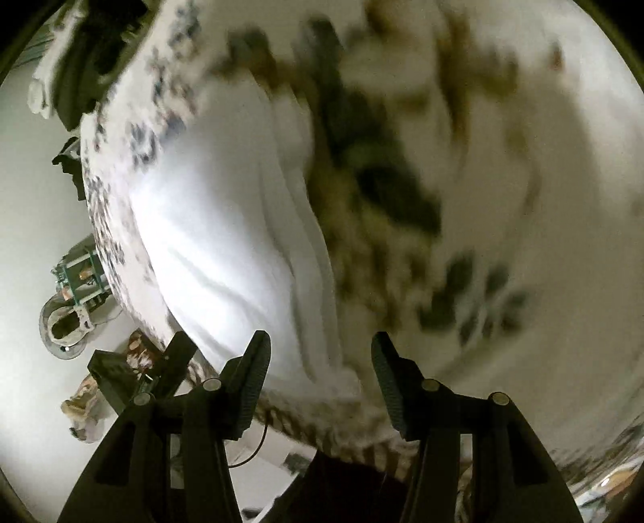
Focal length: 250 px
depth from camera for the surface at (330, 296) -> 0.154 m
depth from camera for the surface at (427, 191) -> 0.103 m
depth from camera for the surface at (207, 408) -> 0.063 m
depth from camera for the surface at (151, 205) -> 0.219 m
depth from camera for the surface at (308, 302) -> 0.165 m
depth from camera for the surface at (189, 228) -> 0.196 m
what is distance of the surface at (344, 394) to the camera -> 0.191 m
